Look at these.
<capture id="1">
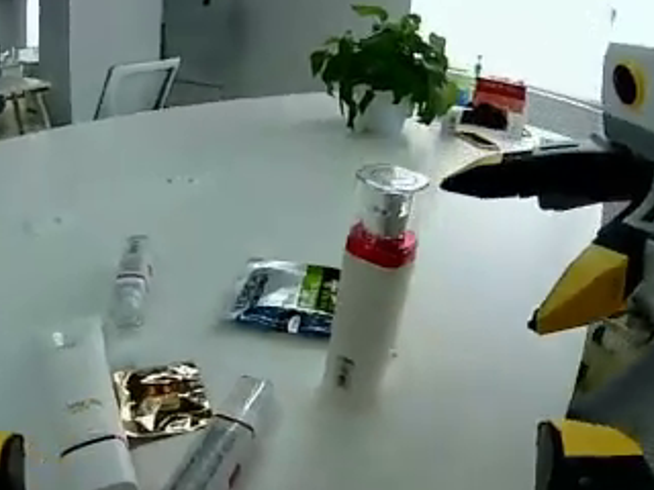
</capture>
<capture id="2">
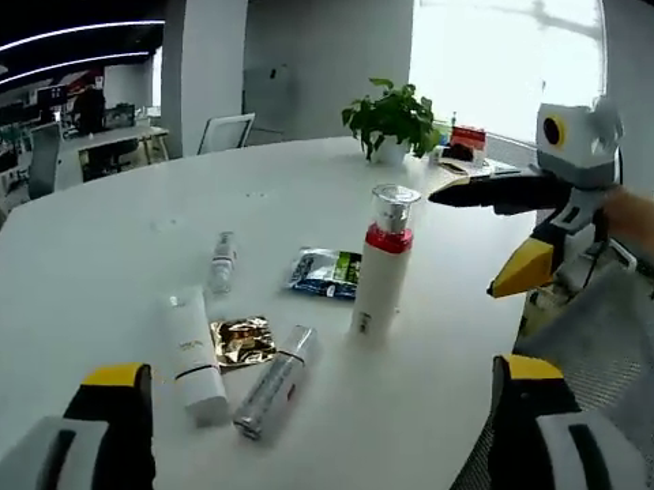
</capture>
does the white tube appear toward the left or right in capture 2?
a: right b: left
b
